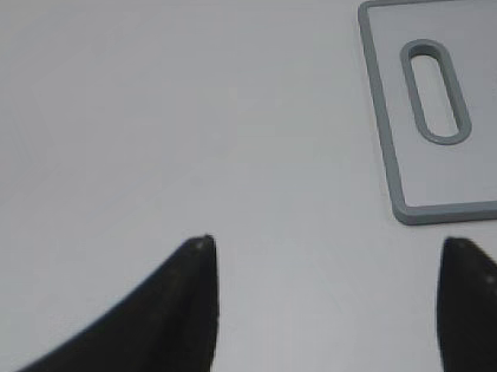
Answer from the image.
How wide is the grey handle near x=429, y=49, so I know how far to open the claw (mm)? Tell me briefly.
Measured across, the grey handle near x=429, y=49 comes to 40 mm.
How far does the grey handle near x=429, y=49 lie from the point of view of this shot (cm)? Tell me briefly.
Along the camera's viewing axis, the grey handle near x=429, y=49 is 48.2 cm out.
